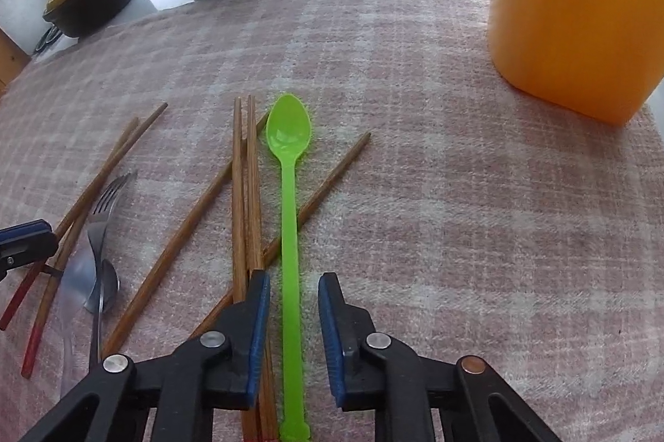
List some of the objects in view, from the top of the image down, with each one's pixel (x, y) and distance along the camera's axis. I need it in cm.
metal fork: [98, 219], 17.3 cm
wooden chopstick: [68, 245], 18.3 cm
wooden chopstick: [272, 252], 14.4 cm
metal spoon: [111, 281], 15.4 cm

